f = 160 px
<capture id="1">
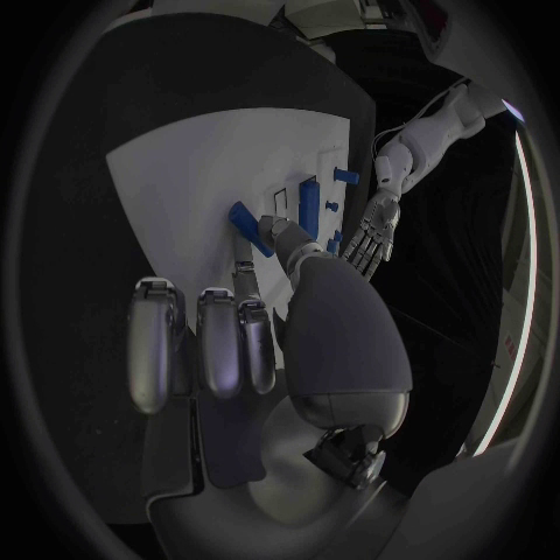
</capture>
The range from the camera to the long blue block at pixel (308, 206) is 6.7 inches.
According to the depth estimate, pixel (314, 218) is 7.1 inches from the camera.
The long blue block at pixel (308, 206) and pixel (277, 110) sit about 3.6 inches from each other.
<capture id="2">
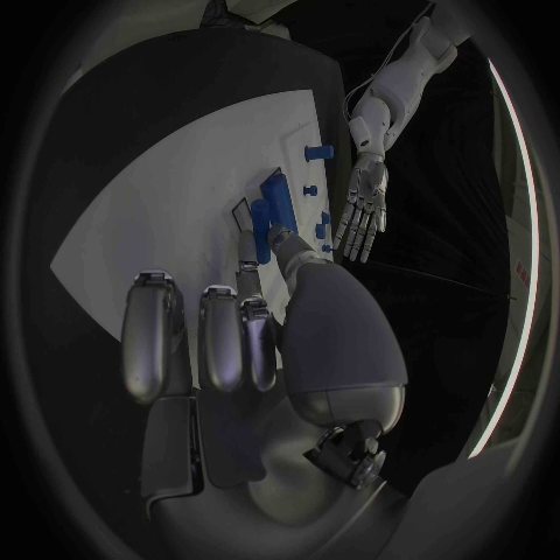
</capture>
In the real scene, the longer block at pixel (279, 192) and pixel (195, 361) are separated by 5.9 inches, point to point.
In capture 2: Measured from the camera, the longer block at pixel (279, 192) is 5.6 inches away.
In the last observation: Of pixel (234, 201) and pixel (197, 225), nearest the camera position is pixel (197, 225).
